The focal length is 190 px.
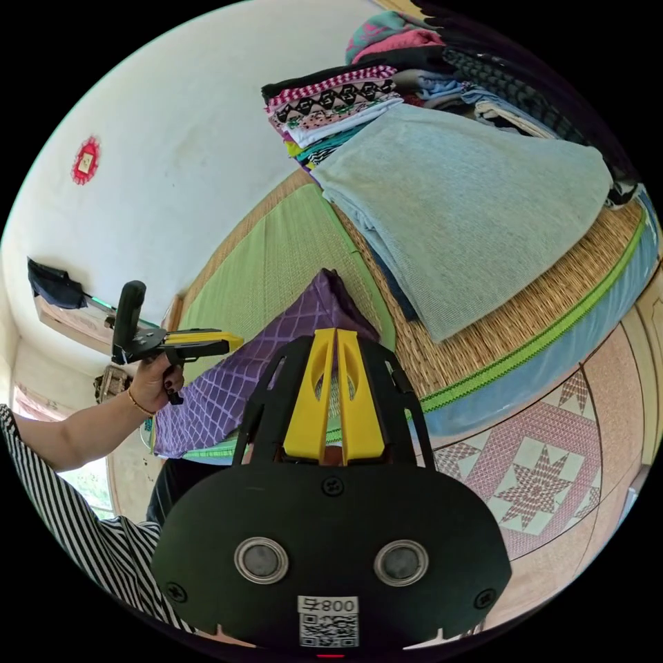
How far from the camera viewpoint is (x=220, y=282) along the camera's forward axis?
90.9cm

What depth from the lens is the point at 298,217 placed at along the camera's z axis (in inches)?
24.91

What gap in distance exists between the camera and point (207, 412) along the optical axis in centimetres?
49.0

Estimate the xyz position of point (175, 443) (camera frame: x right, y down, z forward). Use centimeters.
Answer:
(-70.6, 48.1, 63.6)

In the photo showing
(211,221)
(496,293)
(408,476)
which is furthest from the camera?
(211,221)

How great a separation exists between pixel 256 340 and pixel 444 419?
44.3 centimetres

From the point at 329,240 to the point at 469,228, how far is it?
35.6 centimetres

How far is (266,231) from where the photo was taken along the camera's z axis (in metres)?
0.76

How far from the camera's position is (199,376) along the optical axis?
1.926 ft

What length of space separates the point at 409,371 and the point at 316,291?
235 millimetres

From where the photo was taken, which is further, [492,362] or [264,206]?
[264,206]

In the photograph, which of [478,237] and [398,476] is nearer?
[398,476]

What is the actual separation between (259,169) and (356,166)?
1008mm

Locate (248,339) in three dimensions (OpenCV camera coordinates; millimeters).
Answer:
(-241, 3, 548)

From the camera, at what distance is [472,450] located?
67.4 cm

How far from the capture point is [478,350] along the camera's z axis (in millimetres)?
198

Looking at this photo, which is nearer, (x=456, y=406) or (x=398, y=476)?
(x=398, y=476)

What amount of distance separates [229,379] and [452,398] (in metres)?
0.49

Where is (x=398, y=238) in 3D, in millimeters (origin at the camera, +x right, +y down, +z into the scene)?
(87, -125, 214)

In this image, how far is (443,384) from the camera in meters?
0.21

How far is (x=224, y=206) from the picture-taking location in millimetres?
1020

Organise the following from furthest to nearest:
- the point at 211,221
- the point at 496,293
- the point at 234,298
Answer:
1. the point at 211,221
2. the point at 234,298
3. the point at 496,293

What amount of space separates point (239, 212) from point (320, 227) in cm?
98.7
